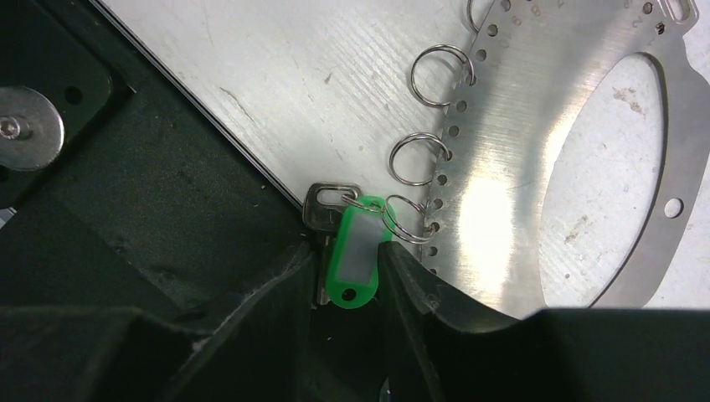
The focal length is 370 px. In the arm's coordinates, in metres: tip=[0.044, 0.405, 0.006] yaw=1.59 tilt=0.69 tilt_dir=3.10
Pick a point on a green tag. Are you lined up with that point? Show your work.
Green tag: pixel (351, 280)
Going straight down, the gripper lands at: (345, 244)
Offset right in the picture: about 0.003 m
Offset up in the picture: about -0.013 m
Picture right, in the arm's axes = (cos(yaw), sin(yaw)) = (cos(1.59), sin(1.59)) = (-0.019, 1.000)
Picture up, in the arm's axes = (-sin(yaw), cos(yaw)) = (-1.000, -0.019)
Move = offset right * picture right + offset up * picture up = 0.003 * (-0.019, 1.000) + (-0.013) * (-1.000, -0.019) = (0.013, 0.003) m
Target = tip + move = (0.044, 0.405) + (0.013, 0.003) = (0.057, 0.408) m
Distance to move = sqrt(0.013^2 + 0.003^2) = 0.013 m
Lined up (within 0.02 m)? 0.013 < 0.02, so yes
